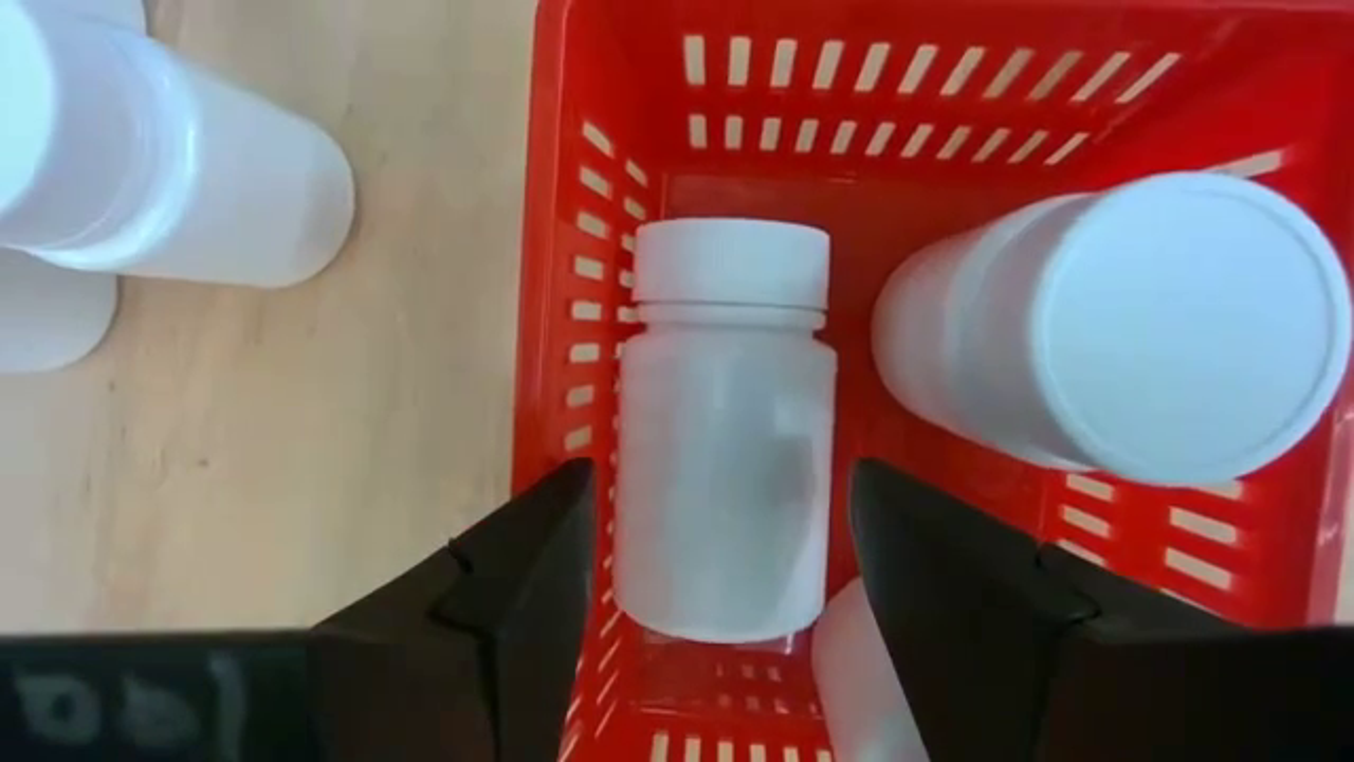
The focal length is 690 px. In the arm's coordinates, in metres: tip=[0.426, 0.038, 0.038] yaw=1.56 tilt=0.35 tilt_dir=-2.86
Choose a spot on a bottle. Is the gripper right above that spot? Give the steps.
Bottle: pixel (726, 367)
Spot straight below the gripper: (740, 486)
Offset right in the picture ≈ -0.002 m
Offset up in the picture ≈ 0.019 m
Picture right, in the arm's axes = (cos(yaw), sin(yaw)) = (cos(1.56), sin(1.56)) = (0.011, 1.000)
Picture up, in the arm's axes = (-sin(yaw), cos(yaw)) = (-1.000, 0.011)
Move = offset right × picture right + offset up × picture up = -0.002 × (0.011, 1.000) + 0.019 × (-1.000, 0.011) = (-0.019, -0.002) m
Goal = tip + move = (0.426, 0.038) + (-0.019, -0.002) = (0.407, 0.036) m
Length of the move = √((-0.019)² + (-0.002)²) = 0.019 m
Lined up (within 0.02 m)? 0.019 < 0.02, so yes
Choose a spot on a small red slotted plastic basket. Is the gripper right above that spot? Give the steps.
Small red slotted plastic basket: pixel (876, 119)
Spot straight below the gripper: (740, 486)
Offset right in the picture ≈ 0.024 m
Offset up in the picture ≈ 0.064 m
Picture right, in the arm's axes = (cos(yaw), sin(yaw)) = (cos(1.56), sin(1.56)) = (0.011, 1.000)
Picture up, in the arm's axes = (-sin(yaw), cos(yaw)) = (-1.000, 0.011)
Move = offset right × picture right + offset up × picture up = 0.024 × (0.011, 1.000) + 0.064 × (-1.000, 0.011) = (-0.064, 0.025) m
Goal = tip + move = (0.426, 0.038) + (-0.064, 0.025) = (0.362, 0.063) m
Length of the move = √((-0.064)² + 0.025²) = 0.069 m
Lined up (within 0.02 m)? 0.069 ≥ 0.02, so no
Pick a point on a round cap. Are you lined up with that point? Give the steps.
Round cap: pixel (711, 261)
Spot straight below the gripper: (740, 486)
Offset right in the picture ≈ -0.005 m
Offset up in the picture ≈ 0.036 m
Picture right, in the arm's axes = (cos(yaw), sin(yaw)) = (cos(1.56), sin(1.56)) = (0.011, 1.000)
Picture up, in the arm's axes = (-sin(yaw), cos(yaw)) = (-1.000, 0.011)
Move = offset right × picture right + offset up × picture up = -0.005 × (0.011, 1.000) + 0.036 × (-1.000, 0.011) = (-0.036, -0.005) m
Goal = tip + move = (0.426, 0.038) + (-0.036, -0.005) = (0.390, 0.033) m
Length of the move = √((-0.036)² + (-0.005)²) = 0.036 m
Lined up (within 0.02 m)? 0.036 ≥ 0.02, so no
